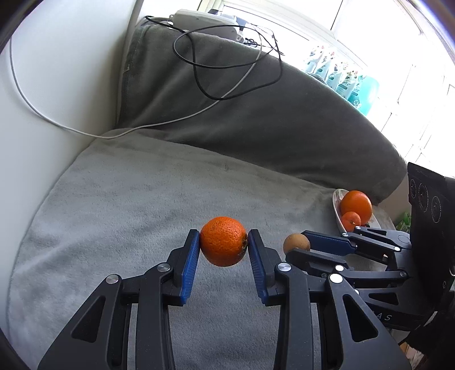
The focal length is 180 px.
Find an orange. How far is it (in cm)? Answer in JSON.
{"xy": [223, 239], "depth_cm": 10.9}
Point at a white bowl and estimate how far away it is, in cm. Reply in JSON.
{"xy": [338, 193], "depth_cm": 30.1}
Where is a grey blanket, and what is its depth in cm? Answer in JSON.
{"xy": [127, 203], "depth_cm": 17.5}
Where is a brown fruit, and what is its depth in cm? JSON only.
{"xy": [296, 240], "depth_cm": 14.2}
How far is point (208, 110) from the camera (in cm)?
28.7
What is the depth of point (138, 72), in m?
0.216
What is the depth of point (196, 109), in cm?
28.5
